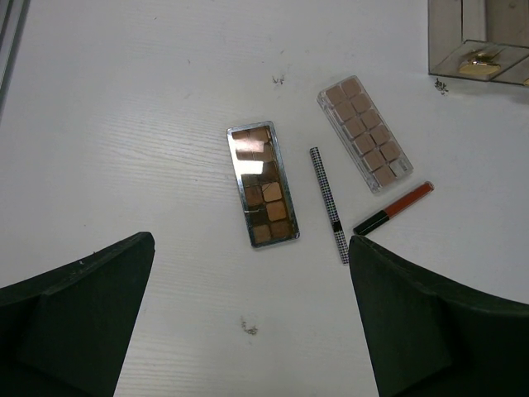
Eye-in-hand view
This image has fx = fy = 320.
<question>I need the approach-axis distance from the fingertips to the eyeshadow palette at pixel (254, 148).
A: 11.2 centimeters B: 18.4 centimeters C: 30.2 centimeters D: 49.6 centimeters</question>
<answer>B</answer>
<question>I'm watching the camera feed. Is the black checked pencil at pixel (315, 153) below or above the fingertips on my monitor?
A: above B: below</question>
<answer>A</answer>
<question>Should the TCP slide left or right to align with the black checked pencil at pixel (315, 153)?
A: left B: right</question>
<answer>B</answer>
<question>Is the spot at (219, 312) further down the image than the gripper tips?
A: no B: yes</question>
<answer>B</answer>
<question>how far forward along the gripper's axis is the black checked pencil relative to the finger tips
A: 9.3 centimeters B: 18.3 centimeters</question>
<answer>B</answer>
